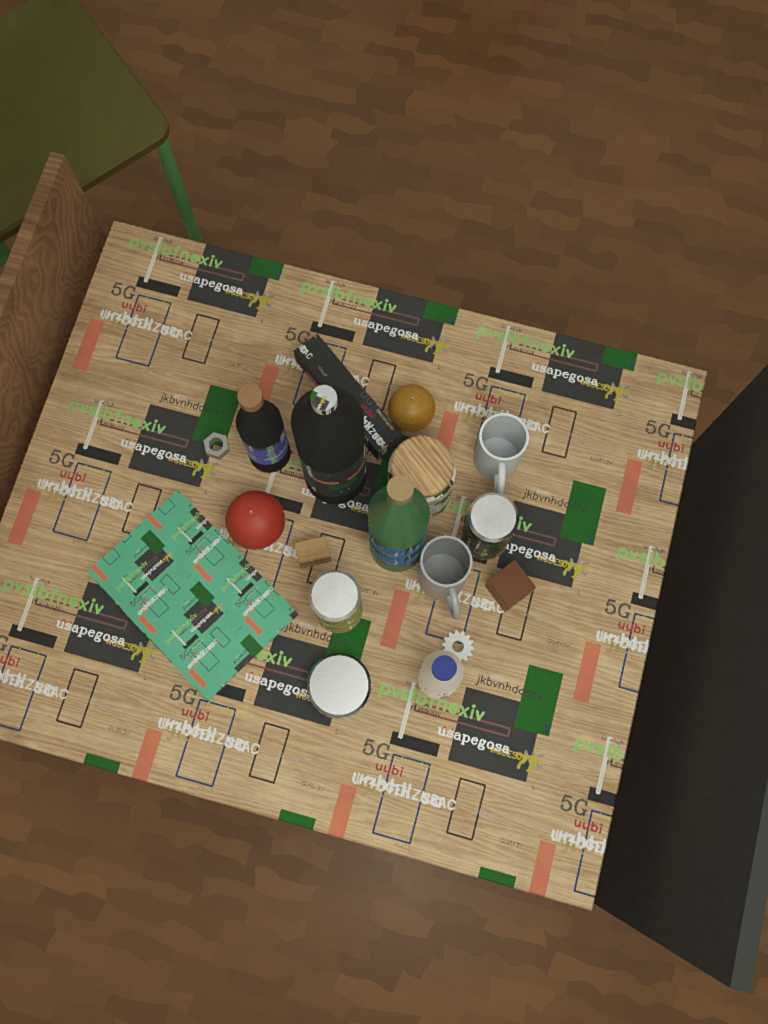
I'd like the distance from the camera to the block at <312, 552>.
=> 4.6 feet
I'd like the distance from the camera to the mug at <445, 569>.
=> 4.7 feet
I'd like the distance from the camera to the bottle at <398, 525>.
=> 4.0 feet
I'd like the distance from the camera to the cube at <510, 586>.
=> 4.6 feet
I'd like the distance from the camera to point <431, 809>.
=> 4.5 feet
